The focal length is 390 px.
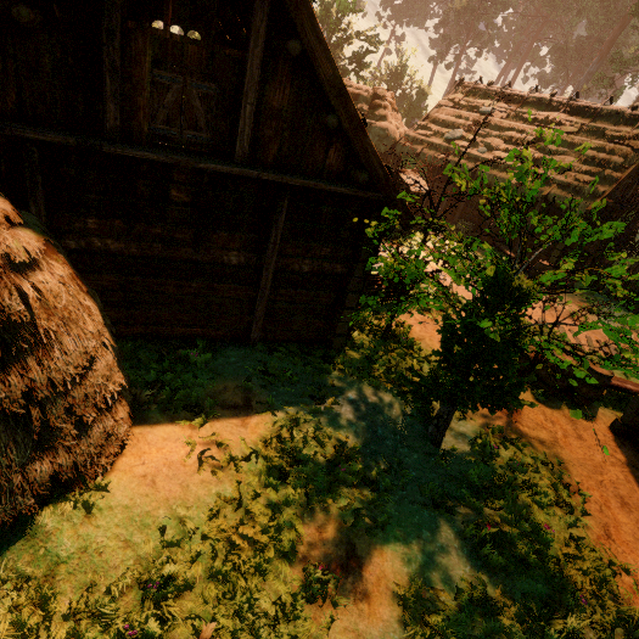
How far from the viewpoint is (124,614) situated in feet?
12.8

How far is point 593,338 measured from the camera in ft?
48.9

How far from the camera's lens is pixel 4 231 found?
361 cm

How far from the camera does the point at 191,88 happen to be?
6177mm

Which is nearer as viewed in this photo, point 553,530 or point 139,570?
point 139,570

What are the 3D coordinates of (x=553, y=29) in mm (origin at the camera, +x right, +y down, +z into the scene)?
(35113, -43903, 61809)

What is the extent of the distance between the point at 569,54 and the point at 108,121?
69.7 metres

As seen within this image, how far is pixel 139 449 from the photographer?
17.1 feet

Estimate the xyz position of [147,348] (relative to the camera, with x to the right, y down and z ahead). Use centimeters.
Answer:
(-352, 60, 771)

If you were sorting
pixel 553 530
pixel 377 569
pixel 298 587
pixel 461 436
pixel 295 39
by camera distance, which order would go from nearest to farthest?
pixel 298 587 < pixel 377 569 < pixel 295 39 < pixel 553 530 < pixel 461 436

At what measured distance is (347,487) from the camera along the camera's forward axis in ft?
20.5

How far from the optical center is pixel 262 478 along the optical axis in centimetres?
576

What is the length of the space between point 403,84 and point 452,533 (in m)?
51.6

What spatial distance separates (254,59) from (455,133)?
2128cm

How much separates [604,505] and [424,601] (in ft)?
14.7

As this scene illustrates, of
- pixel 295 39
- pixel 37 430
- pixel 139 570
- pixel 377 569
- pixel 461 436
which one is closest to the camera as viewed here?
pixel 37 430

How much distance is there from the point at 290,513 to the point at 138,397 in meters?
2.90

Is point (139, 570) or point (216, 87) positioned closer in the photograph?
point (139, 570)

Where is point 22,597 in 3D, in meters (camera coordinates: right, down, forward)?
(-2.98, 2.78, 3.69)

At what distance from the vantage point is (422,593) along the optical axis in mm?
5154

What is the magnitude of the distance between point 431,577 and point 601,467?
17.0 feet

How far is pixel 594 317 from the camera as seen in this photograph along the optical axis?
16.6 m

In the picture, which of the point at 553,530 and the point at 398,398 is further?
the point at 398,398
